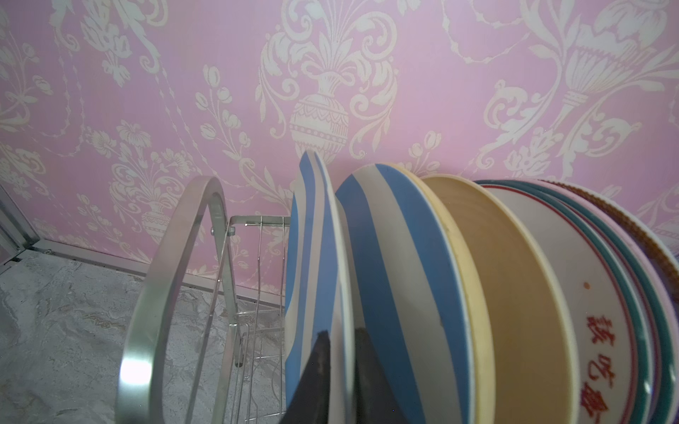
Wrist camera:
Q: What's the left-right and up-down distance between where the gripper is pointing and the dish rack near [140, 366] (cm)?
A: 8.0 to the left / 0.9 down
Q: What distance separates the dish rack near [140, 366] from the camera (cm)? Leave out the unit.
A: 9.6
